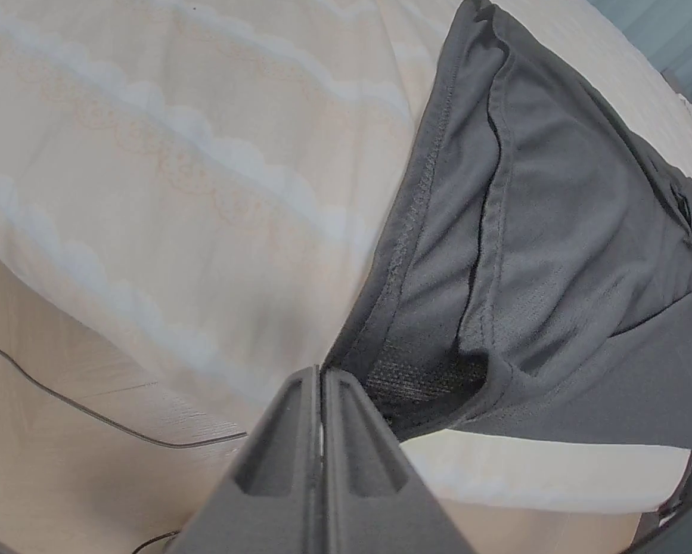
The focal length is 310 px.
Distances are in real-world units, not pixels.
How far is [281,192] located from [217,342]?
0.07 meters

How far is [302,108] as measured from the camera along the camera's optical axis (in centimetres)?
14.0

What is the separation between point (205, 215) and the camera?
11.5 centimetres

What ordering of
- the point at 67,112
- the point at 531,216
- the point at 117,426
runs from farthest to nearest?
the point at 117,426
the point at 531,216
the point at 67,112

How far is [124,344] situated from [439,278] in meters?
0.14

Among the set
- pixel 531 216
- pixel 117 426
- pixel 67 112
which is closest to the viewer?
pixel 67 112

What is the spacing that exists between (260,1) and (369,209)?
0.17 metres

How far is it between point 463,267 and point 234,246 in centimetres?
9.9

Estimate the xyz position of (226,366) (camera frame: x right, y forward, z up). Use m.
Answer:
(-0.044, 0.113, -0.035)

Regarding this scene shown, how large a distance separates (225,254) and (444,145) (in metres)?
0.12

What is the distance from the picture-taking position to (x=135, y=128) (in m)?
0.11

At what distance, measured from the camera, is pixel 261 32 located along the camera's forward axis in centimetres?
14.3

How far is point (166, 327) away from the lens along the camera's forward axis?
0.354 ft

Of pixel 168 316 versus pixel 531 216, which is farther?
pixel 531 216

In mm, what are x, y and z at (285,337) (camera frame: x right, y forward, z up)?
(-23, 120, -24)

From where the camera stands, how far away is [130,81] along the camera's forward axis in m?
0.11

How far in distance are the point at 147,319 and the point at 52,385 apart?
1.661 feet

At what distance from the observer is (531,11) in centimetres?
32.4

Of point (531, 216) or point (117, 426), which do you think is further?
point (117, 426)

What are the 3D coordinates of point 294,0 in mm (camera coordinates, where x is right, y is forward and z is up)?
(-33, 161, 192)

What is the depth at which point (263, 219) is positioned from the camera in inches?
4.85

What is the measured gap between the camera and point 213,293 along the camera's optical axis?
0.372 ft

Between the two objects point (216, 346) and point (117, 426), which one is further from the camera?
point (117, 426)
